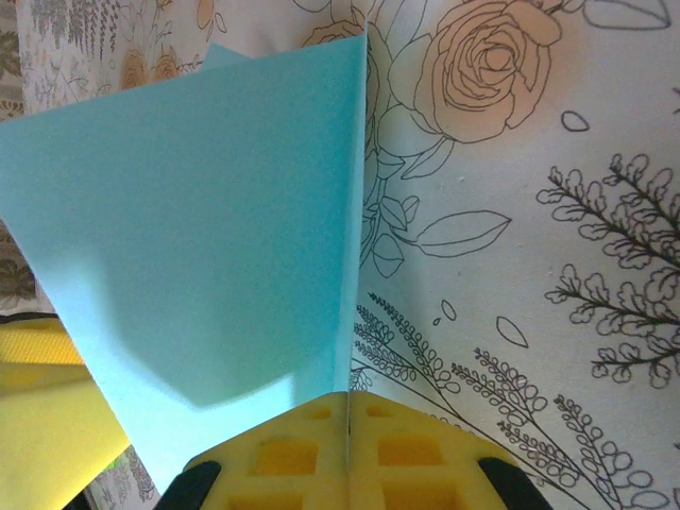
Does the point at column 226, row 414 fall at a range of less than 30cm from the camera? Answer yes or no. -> yes
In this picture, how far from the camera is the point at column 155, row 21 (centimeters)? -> 17.8cm
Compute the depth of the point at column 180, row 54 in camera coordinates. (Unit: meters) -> 0.163m
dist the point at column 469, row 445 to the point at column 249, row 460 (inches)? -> 1.4in
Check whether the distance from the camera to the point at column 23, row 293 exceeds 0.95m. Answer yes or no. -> no
